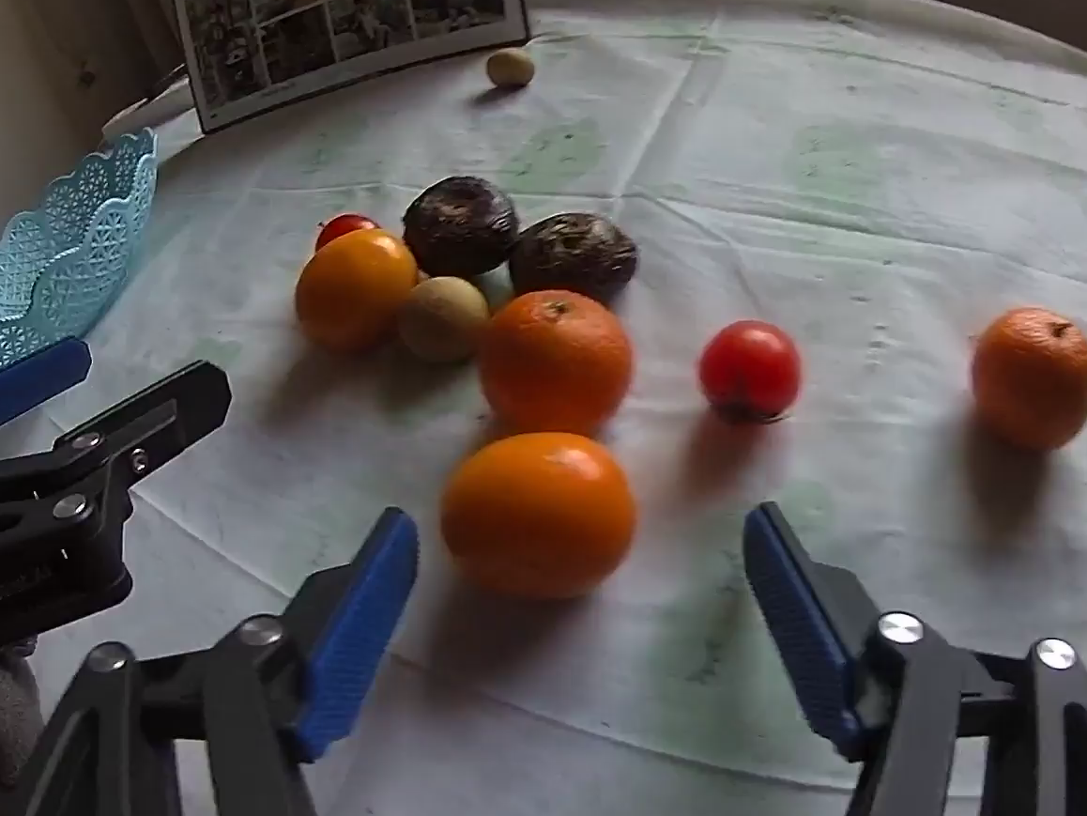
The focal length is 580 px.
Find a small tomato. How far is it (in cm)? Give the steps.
Pixel: (751, 368)
Opposite edges: (750, 320), (750, 419)
Span in pixels = 419 − 320 = 99 px
Physical span ≈ 2.4 cm
Distance from the camera = focal length × physical span / span in pixels = 580 × 2.4 / 99 = 14.1 cm
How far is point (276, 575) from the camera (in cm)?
13.7
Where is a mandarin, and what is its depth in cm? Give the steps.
Pixel: (556, 359)
Opposite edges: (477, 362), (634, 364)
Span in pixels = √((634 − 477)² + (364 − 362)²) = 157 px
Physical span ≈ 3.9 cm
Distance from the camera = focal length × physical span / span in pixels = 580 × 3.9 / 157 = 14.4 cm
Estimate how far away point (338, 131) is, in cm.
31.8
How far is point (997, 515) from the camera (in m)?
0.12
